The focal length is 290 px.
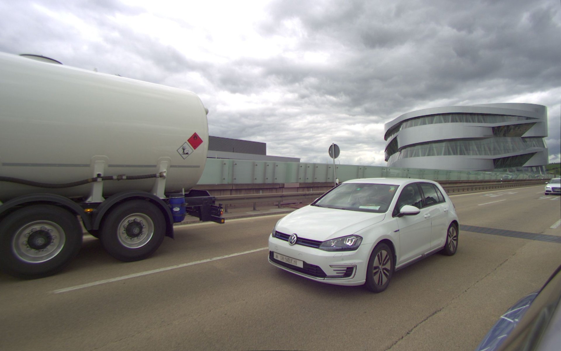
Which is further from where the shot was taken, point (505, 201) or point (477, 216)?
point (505, 201)

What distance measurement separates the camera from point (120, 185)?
206 inches

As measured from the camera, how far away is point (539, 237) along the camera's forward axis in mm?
6979

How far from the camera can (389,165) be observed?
20585 mm

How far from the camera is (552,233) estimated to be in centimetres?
749

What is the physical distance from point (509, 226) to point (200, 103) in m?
9.01

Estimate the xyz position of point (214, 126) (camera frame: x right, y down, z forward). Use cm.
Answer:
(-133, -95, 621)

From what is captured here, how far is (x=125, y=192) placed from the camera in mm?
5760

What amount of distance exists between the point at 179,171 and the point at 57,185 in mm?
1987

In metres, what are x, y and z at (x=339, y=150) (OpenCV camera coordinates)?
(3.28, -1.06, 15.11)

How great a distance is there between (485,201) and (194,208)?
667 inches

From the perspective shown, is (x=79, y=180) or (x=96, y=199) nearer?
(x=79, y=180)

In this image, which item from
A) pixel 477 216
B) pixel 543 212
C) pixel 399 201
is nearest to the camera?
pixel 399 201

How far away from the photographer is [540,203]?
50.8ft

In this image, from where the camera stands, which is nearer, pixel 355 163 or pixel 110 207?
pixel 110 207

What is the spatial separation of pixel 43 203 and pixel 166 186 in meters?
2.14

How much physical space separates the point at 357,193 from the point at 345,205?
5.16 feet

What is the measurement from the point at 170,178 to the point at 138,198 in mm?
1303

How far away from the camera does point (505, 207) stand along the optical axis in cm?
1326

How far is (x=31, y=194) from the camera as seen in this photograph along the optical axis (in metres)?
4.63

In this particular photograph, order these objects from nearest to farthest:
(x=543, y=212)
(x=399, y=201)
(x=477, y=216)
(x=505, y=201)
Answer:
(x=399, y=201) < (x=477, y=216) < (x=543, y=212) < (x=505, y=201)

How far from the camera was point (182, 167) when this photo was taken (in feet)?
19.5

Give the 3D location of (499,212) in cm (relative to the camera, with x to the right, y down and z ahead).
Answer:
(886, 155, 1156)
